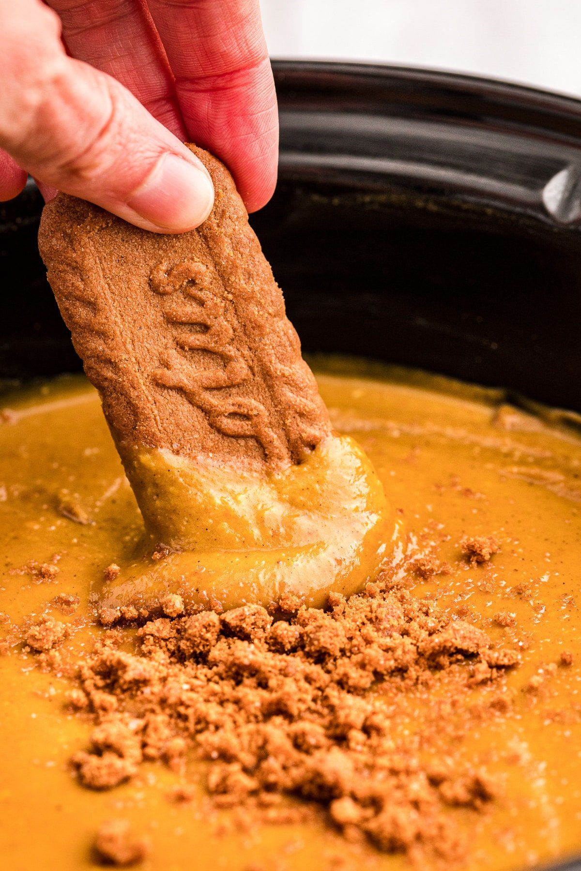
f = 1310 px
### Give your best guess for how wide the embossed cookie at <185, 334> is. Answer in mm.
around 32 mm

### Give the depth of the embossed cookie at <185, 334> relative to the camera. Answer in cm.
around 19.1 cm

